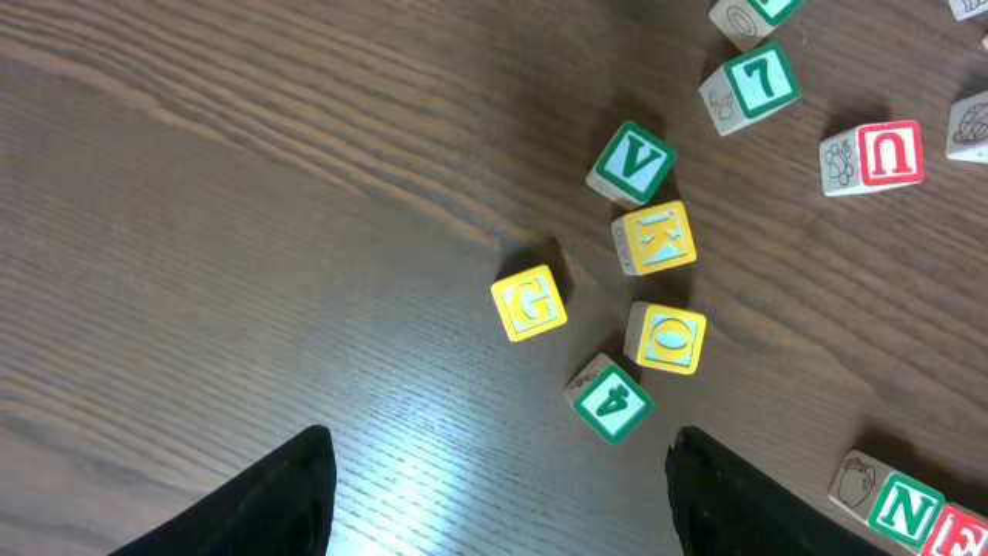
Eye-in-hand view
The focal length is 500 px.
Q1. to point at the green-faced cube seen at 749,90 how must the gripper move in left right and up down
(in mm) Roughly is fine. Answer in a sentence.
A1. Lining up the fingers on the green-faced cube seen at 749,90 means moving them 121 mm to the right and 48 mm up.

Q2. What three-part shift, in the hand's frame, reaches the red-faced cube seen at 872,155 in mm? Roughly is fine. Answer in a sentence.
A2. The gripper-frame move from the fingertips to the red-faced cube seen at 872,155 is 181 mm to the right, 21 mm up and 170 mm forward.

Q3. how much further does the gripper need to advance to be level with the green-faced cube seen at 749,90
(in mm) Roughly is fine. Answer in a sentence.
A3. Counting only the direction the gripper points, the green-faced cube seen at 749,90 is ahead of the jaw tips by 184 mm.

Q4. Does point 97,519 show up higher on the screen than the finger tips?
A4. No.

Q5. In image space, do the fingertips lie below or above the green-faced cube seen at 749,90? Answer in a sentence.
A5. In the picture, the fingertips are below the green-faced cube seen at 749,90.

